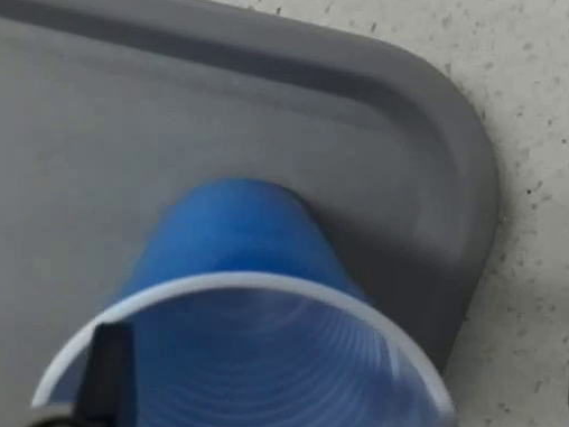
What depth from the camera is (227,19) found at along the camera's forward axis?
0.811 feet

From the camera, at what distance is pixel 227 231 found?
7.86 inches

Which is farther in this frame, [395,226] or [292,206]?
[395,226]

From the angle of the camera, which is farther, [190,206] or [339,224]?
[339,224]

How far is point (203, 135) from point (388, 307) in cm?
9.0

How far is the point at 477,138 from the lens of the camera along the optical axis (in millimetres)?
261

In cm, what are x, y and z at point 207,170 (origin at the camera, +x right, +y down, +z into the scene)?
(-2.6, -1.4, 27.5)

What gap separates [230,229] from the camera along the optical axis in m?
0.203

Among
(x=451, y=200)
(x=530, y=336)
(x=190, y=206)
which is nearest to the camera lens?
(x=190, y=206)

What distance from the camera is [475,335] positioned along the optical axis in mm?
303

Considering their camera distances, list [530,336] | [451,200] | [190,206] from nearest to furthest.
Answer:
[190,206] < [451,200] < [530,336]

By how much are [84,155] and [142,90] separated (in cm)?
3.0

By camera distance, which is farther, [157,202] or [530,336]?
[530,336]

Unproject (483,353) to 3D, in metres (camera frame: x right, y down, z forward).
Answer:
(0.072, 0.052, 0.306)

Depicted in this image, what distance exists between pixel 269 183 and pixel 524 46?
91 millimetres

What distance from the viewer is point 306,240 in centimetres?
20.9

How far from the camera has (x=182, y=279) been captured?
6.12 inches

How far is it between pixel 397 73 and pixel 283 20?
38mm

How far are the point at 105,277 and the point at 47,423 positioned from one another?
176 millimetres

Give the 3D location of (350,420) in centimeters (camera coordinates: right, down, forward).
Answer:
(1.8, 5.7, 22.6)

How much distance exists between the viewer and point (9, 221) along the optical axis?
0.276m

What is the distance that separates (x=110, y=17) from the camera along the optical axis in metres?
0.248

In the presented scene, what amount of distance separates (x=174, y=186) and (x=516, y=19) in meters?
0.121
